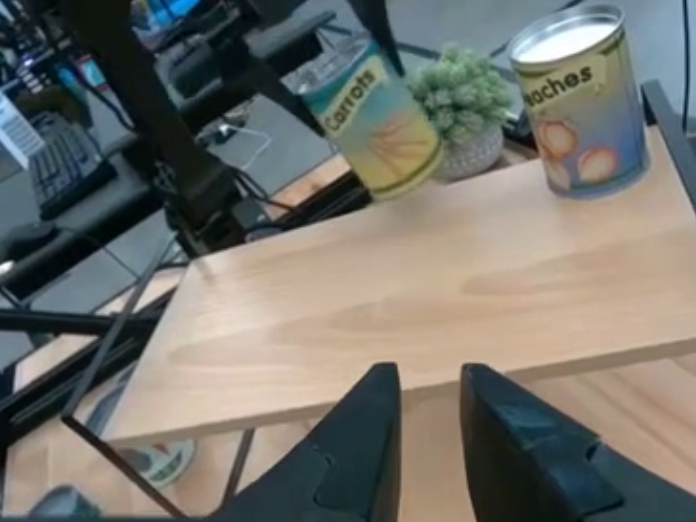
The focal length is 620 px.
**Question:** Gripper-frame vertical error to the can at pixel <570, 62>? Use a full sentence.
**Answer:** The up/down offset of the can at pixel <570, 62> from the tool axis, in the tool frame, is 4.8 centimetres up.

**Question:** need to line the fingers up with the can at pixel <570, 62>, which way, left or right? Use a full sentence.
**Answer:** Relative to the gripper, the can at pixel <570, 62> is on the right.

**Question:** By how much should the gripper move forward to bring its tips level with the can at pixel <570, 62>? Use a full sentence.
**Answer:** The forward offset of the can at pixel <570, 62> from the gripper's fingertips along the gripper's pointing direction is 26.2 centimetres.

